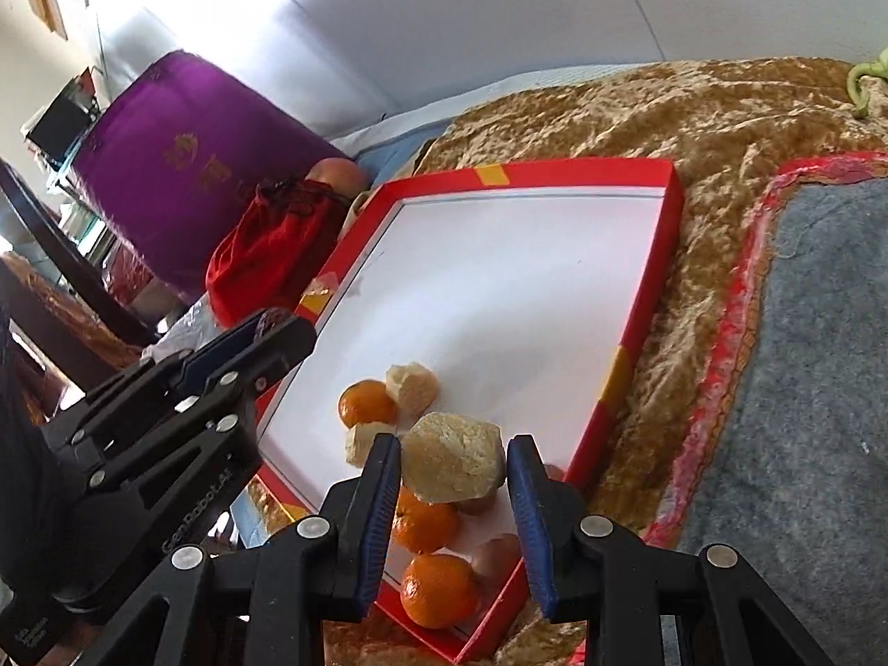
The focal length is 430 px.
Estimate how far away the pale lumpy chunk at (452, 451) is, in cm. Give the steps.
True span ≈ 2.7 cm
Opposite edges: (452, 413), (452, 504)
Span in the image = 504 - 413 = 91 px
Distance from the camera = focal length × true span / span in the image = 430 × 2.7 / 91 = 12.8 cm
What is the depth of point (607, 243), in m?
0.223
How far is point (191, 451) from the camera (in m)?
0.108
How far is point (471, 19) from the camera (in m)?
0.344
